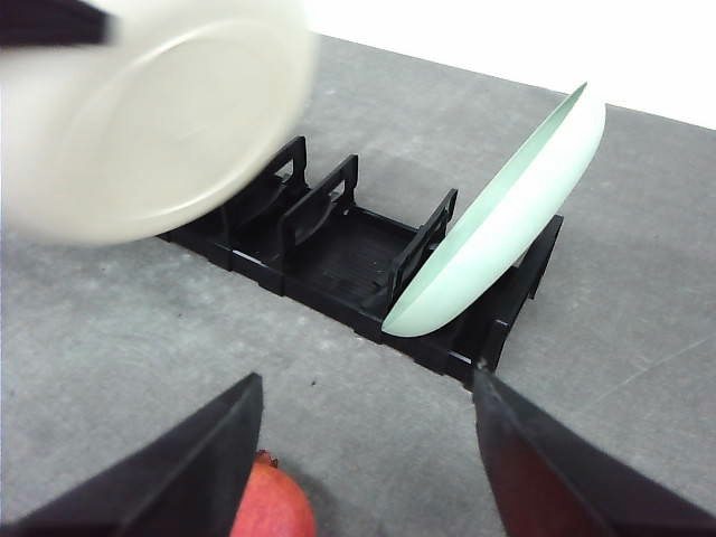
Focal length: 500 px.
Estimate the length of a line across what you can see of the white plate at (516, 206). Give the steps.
Real size: about 16.4 cm
Opposite edges: (406, 336), (602, 103)
Size in the image = sqrt((602 - 406)^2 + (336 - 103)^2) = 304 px
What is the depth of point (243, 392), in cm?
11.1
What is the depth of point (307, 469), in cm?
31.1
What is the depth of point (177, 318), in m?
0.391
